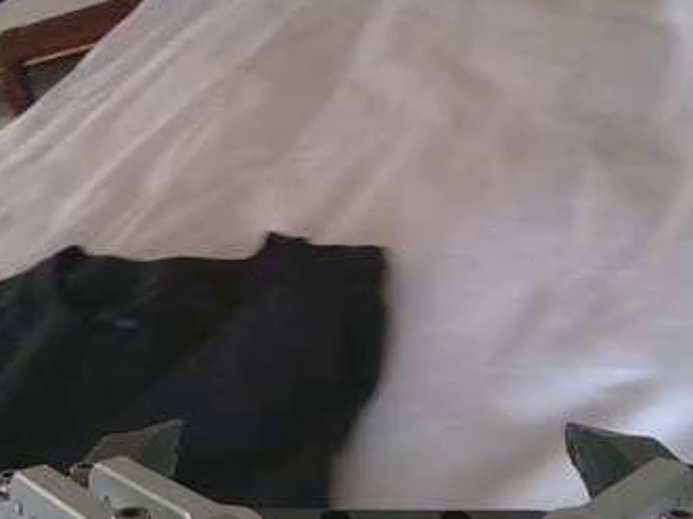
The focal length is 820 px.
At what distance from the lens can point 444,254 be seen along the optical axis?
0.455 m

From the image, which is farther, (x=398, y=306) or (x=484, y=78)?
(x=484, y=78)

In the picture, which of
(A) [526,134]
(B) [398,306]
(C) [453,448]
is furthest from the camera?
(A) [526,134]

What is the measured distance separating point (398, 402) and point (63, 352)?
0.208 m

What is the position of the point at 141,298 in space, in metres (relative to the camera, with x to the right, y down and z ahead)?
(-0.123, 0.023, 0.491)

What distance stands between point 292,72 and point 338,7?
16.7 cm

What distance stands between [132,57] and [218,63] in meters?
0.247

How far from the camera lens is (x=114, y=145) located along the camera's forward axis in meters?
0.759

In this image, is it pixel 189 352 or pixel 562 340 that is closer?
pixel 562 340

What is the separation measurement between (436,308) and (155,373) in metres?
0.155

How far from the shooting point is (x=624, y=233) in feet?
1.372

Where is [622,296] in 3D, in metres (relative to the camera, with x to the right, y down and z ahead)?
(0.129, 0.017, 0.385)

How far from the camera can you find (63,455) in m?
0.412

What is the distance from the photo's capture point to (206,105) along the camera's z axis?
742 millimetres

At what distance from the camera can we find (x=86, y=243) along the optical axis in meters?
0.597

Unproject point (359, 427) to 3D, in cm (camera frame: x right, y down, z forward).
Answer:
(0.6, 7.8, 37.9)

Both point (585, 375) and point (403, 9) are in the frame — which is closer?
point (585, 375)

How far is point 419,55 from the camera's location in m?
0.699

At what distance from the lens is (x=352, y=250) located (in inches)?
18.38

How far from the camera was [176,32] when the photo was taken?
105.0cm

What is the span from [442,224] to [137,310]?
0.611 ft

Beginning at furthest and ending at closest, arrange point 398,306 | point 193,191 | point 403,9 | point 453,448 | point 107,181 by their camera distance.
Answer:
1. point 403,9
2. point 107,181
3. point 193,191
4. point 398,306
5. point 453,448
